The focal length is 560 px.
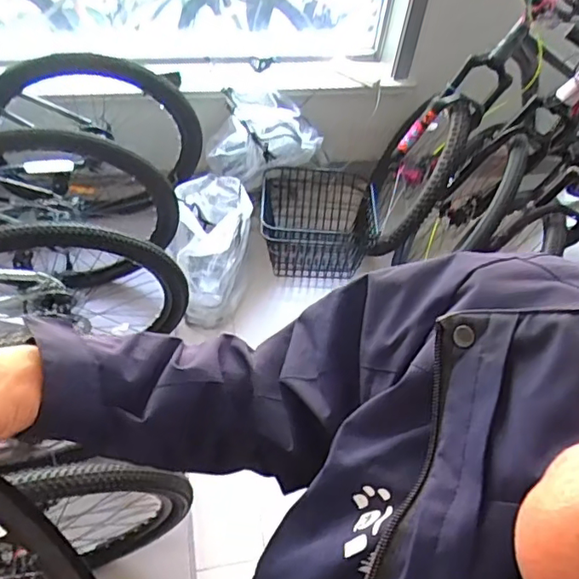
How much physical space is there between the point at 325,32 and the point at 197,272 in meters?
1.057

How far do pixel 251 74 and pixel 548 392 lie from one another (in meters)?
1.705

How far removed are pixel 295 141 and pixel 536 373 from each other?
1.624 metres

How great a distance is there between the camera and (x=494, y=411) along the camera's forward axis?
251 millimetres

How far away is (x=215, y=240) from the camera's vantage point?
1.549 m

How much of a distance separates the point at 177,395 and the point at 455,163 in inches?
53.18

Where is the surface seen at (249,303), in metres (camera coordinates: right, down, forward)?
(-0.135, 0.048, 1.930)

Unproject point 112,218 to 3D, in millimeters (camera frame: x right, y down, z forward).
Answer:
(-507, -204, 1621)

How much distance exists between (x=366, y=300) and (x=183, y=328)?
4.907ft

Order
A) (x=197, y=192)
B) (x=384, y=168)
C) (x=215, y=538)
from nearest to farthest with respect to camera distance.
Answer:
(x=215, y=538) < (x=197, y=192) < (x=384, y=168)

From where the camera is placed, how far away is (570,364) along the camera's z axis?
23.5cm

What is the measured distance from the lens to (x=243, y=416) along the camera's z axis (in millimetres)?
449

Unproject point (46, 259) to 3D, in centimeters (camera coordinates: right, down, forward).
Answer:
(-73.5, -9.1, 170.8)

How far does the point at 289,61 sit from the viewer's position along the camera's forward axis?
70.23 inches

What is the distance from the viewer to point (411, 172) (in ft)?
5.964

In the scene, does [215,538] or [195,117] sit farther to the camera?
[195,117]

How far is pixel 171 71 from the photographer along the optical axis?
1.808 meters

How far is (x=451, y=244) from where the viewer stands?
1741 mm

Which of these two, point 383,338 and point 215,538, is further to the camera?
point 215,538

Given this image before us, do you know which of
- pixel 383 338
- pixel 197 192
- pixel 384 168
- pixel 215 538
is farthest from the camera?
pixel 384 168

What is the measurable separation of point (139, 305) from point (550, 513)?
4.938 ft

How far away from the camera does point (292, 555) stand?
0.380 metres

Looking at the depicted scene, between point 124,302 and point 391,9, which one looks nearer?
point 124,302
